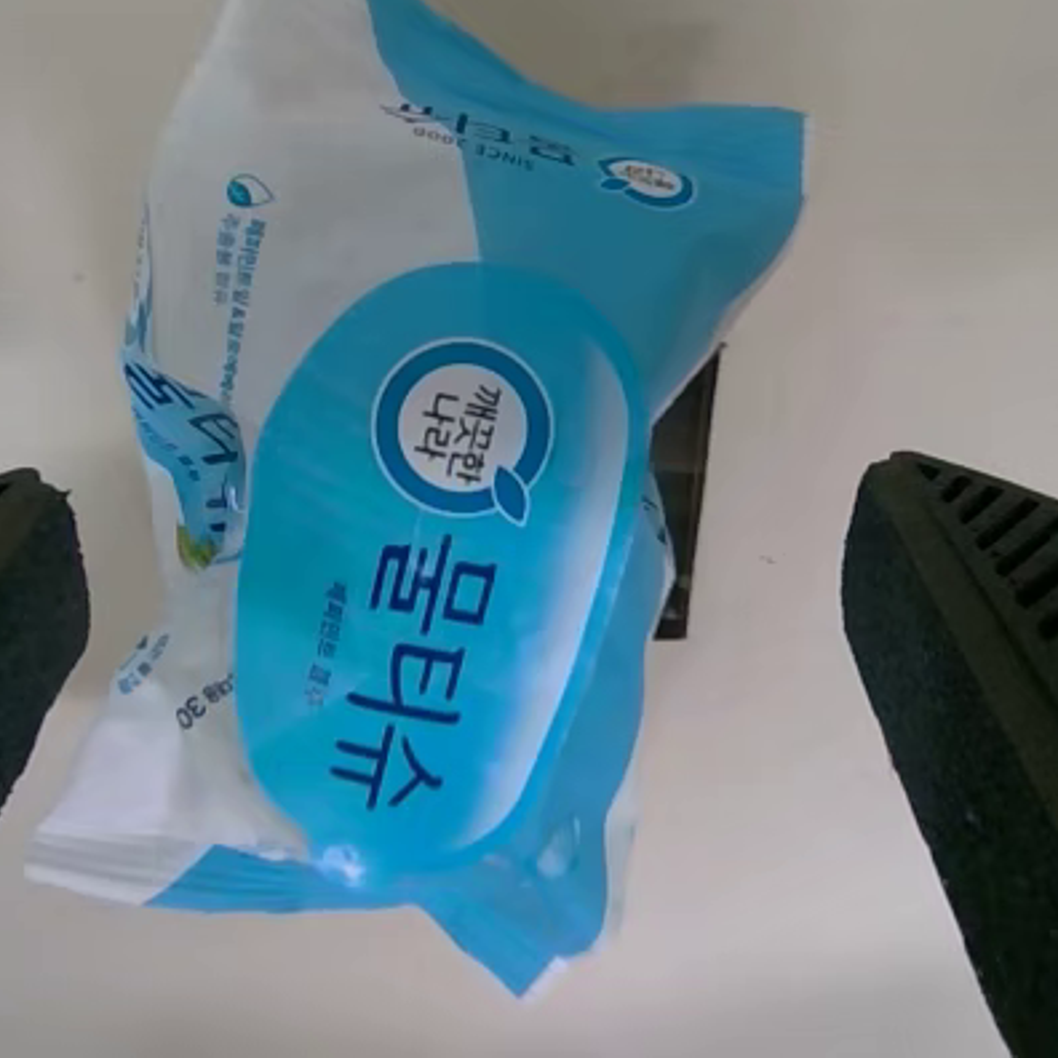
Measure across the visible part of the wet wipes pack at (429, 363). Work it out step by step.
True size ≈ 12.4 cm
Opposite edges: (285, 909), (508, 67)
Size in the image = √((508 - 285)² + (909 - 67)²) = 871 px
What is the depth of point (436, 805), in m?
0.119
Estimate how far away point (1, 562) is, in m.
0.098
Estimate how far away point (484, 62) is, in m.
0.137
